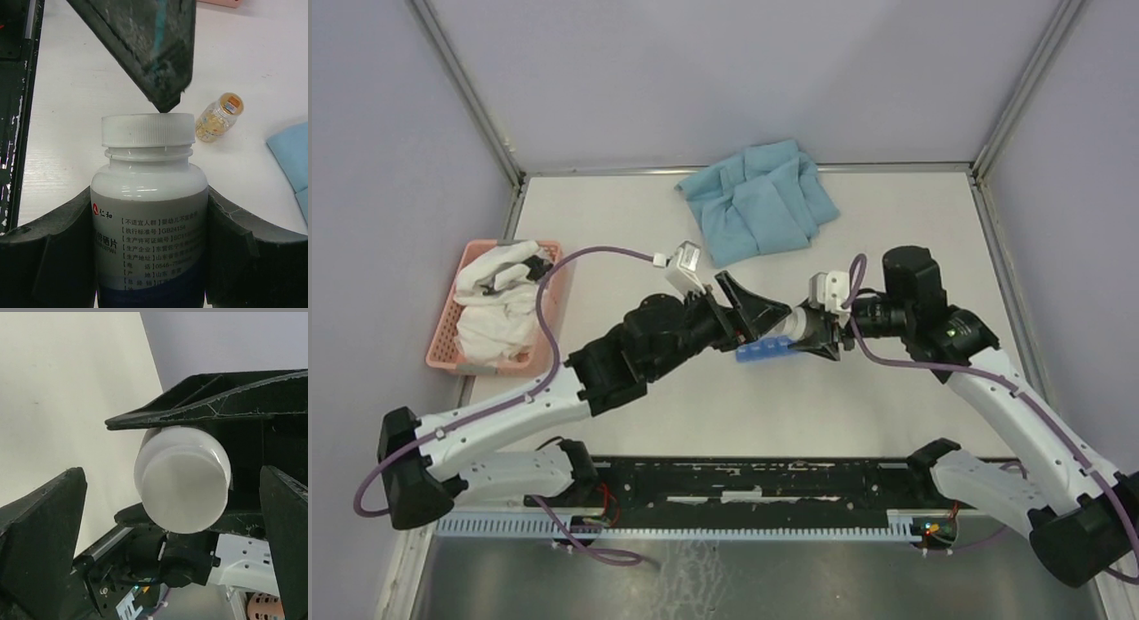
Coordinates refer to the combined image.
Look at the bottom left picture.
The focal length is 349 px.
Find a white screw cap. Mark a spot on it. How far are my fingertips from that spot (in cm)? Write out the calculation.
Where the fingertips would meet: at (170, 474), depth ≈ 14.9 cm
White screw cap: at (183, 479), depth ≈ 15.6 cm
Ahead = object depth − fingertip depth = 15.6 − 14.9 = 0.7 cm
Right of the fingertips ≈ 0.6 cm
Down from the fingertips ≈ 0.3 cm
Distance = √(ahead² + right² + down²) = √(0.7² + 0.6² + 0.3²) = 1.0 cm
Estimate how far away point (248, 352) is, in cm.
68.7
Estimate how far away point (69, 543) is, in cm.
12.5
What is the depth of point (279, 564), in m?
0.12
